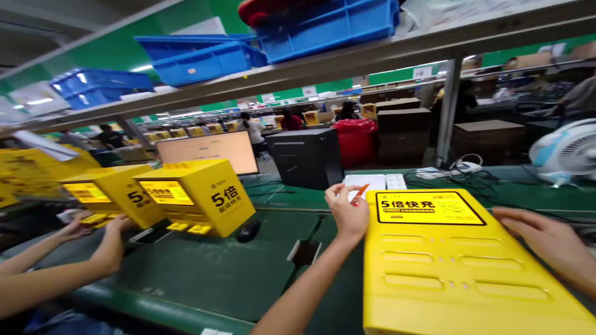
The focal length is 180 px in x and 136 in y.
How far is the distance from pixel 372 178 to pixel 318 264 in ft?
2.31

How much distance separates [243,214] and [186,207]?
18.9cm

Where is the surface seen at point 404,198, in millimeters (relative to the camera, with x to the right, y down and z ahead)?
(250, 95, 389)

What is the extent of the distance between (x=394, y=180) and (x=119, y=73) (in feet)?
4.89

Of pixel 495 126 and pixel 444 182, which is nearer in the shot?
pixel 444 182

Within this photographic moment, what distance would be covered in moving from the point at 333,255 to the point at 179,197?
561 mm

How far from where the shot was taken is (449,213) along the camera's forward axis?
1.013 ft

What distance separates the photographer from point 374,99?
360.3 cm

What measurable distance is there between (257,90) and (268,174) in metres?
0.71

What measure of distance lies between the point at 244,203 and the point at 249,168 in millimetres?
342

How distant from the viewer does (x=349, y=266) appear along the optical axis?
1.035 feet

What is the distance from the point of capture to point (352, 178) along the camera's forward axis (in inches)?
36.83

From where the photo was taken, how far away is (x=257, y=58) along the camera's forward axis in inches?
25.71

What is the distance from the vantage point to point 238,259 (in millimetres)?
561

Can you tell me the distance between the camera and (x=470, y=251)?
0.23m

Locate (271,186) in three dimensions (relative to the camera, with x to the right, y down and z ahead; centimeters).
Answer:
(-13.7, 14.0, 101.7)

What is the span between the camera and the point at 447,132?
2.385ft

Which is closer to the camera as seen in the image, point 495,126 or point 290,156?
point 290,156

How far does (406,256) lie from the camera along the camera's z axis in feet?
0.83

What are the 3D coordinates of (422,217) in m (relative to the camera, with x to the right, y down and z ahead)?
(0.243, 0.131, 0.318)
